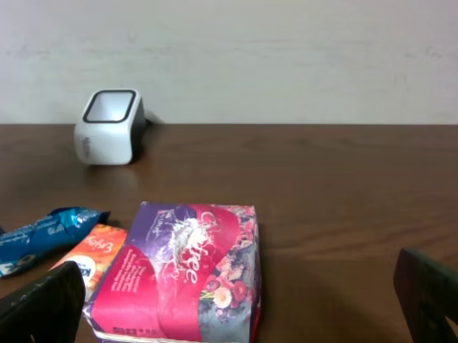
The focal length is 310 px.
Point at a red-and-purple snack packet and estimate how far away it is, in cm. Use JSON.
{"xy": [177, 293], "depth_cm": 21.8}
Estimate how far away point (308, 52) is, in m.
0.519
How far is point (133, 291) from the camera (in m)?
0.219
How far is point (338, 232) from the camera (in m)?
0.348
